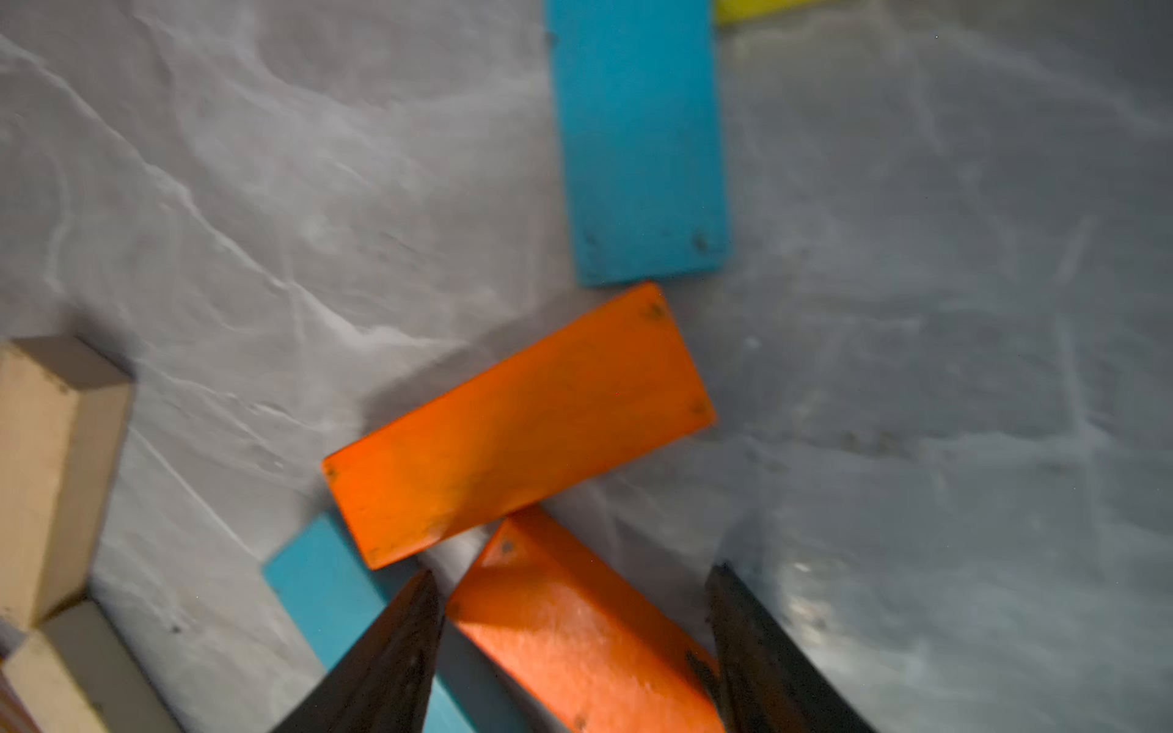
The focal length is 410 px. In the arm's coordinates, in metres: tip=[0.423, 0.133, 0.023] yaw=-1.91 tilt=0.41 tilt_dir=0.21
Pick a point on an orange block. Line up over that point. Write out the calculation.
Orange block: pixel (571, 634)
Where the gripper would land: (576, 592)
Gap right in the image: about 0.000 m
Gap up in the image: about -0.004 m
Image right, in the arm's axes = (cos(yaw), sin(yaw)) = (cos(-1.91), sin(-1.91)) = (-0.333, -0.943)
Image up, in the arm's axes = (-sin(yaw), cos(yaw)) = (0.943, -0.333)
Move = gap right * image right + gap up * image up = 0.000 * (-0.333, -0.943) + (-0.004) * (0.943, -0.333) = (-0.004, 0.001) m
Target = tip + move = (0.423, 0.133) + (-0.004, 0.001) = (0.419, 0.134) m
Length of the move = sqrt((-0.004)^2 + 0.001^2) = 0.004 m
Lined up already (within 0.02 m)? 0.004 < 0.02, so yes
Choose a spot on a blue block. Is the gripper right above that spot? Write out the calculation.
Blue block: pixel (317, 584)
Where the gripper would land: (576, 592)
Gap right in the image: about -0.069 m
Gap up in the image: about -0.006 m
Image right, in the arm's axes = (cos(yaw), sin(yaw)) = (cos(-1.91), sin(-1.91)) = (-0.333, -0.943)
Image up, in the arm's axes = (-sin(yaw), cos(yaw)) = (0.943, -0.333)
Move = gap right * image right + gap up * image up = -0.069 * (-0.333, -0.943) + (-0.006) * (0.943, -0.333) = (0.017, 0.067) m
Target = tip + move = (0.423, 0.133) + (0.017, 0.067) = (0.440, 0.200) m
Length of the move = sqrt(0.017^2 + 0.067^2) = 0.069 m
Lined up (within 0.02 m)? 0.069 >= 0.02, so no
